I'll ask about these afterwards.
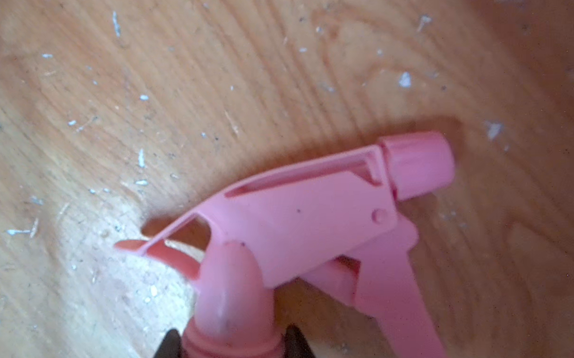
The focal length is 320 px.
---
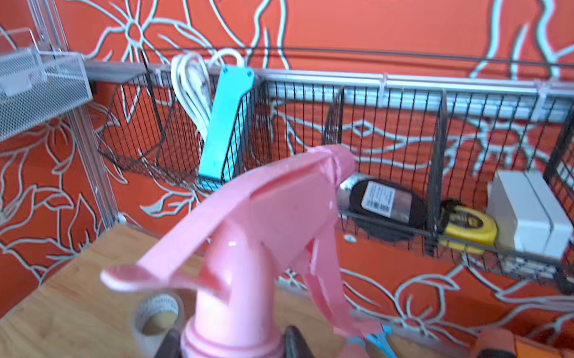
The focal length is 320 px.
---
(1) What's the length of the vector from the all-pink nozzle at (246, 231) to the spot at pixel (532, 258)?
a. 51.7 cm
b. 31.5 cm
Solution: b.
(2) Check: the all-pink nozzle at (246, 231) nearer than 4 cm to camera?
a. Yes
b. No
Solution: b.
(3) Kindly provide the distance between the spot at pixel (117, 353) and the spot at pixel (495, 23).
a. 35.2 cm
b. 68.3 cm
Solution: b.
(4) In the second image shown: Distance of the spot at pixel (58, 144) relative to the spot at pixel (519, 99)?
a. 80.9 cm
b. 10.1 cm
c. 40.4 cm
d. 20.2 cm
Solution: a.
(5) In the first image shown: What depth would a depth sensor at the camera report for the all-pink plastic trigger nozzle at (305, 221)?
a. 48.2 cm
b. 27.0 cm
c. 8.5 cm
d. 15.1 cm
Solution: c.
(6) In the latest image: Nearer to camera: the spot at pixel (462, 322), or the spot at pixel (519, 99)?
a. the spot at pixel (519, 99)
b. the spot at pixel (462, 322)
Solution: a.
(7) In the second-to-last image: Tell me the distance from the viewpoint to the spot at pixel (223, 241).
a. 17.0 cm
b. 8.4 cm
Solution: b.
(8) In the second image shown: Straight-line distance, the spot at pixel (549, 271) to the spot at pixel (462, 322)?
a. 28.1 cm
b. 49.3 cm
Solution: a.
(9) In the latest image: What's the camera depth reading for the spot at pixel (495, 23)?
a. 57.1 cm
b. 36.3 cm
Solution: b.
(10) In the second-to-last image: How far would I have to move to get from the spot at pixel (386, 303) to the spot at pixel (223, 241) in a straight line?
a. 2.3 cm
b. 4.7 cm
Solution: b.
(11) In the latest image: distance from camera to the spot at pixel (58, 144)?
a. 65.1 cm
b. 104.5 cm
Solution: a.
